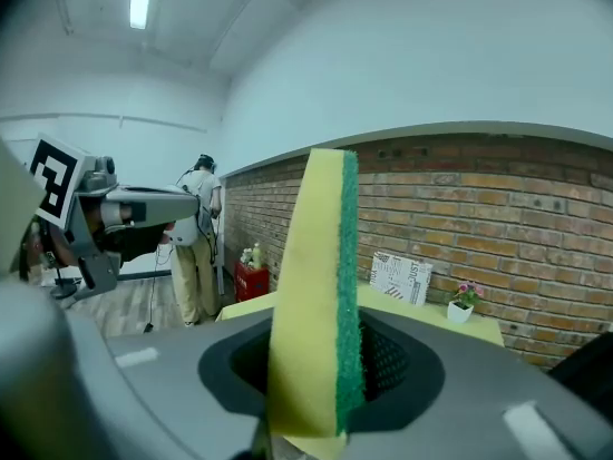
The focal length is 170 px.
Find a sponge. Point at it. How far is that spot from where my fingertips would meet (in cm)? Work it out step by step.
Where the fingertips would meet: at (312, 305), depth ≈ 10.7 cm
Sponge: at (324, 244), depth ≈ 9.3 cm
Ahead = object depth − fingertip depth = 9.3 − 10.7 = -1.4 cm
Right of the fingertips ≈ 0.8 cm
Down from the fingertips ≈ -4.3 cm
Straight-line distance = √(ahead² + right² + down²) = √((-1.4)² + 0.8² + (-4.3)²) = 4.6 cm
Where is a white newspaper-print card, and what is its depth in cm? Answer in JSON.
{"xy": [401, 277], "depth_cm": 64.1}
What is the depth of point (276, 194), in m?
1.329
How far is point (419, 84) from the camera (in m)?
0.469
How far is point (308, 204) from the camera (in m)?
0.103
